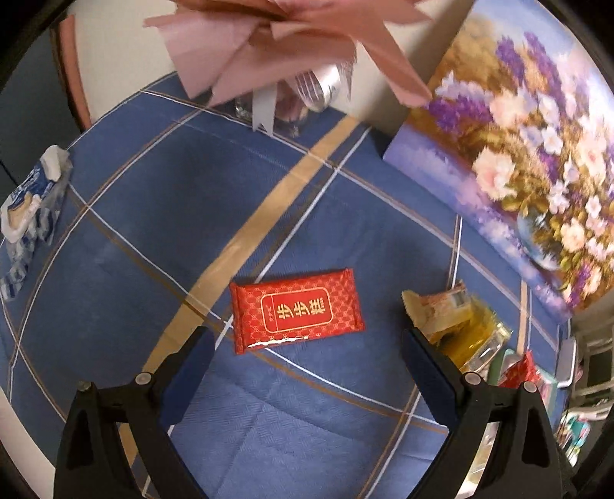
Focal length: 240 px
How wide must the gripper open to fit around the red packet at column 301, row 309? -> 54 mm
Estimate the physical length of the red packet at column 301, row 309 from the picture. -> 116 mm
